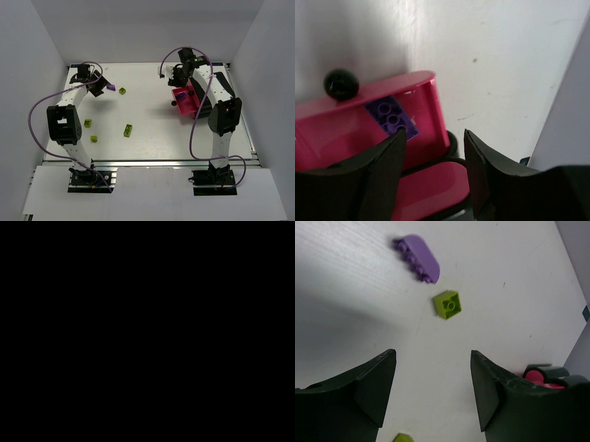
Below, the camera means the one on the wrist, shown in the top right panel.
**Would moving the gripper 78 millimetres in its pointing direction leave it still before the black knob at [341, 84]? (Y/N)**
N

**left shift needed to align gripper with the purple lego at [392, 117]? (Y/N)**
Y

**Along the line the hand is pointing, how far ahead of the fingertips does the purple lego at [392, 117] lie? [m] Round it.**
It's 0.04 metres.

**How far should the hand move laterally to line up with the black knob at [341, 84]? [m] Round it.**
0.09 metres left to line up with the black knob at [341, 84].

